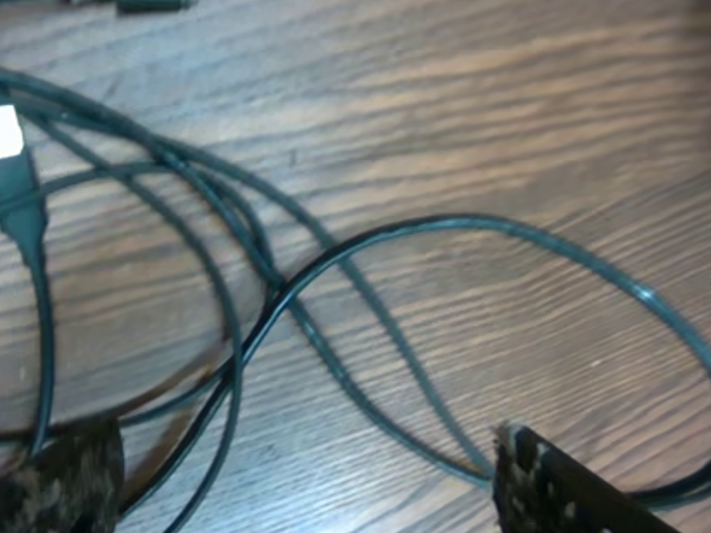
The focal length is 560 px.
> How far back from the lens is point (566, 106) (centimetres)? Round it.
23
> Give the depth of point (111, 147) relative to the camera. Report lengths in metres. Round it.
0.18
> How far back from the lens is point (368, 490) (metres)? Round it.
0.23
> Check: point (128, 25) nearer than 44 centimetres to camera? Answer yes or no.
Yes
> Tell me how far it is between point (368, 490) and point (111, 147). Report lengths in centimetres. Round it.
16
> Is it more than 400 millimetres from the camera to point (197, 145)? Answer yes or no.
No
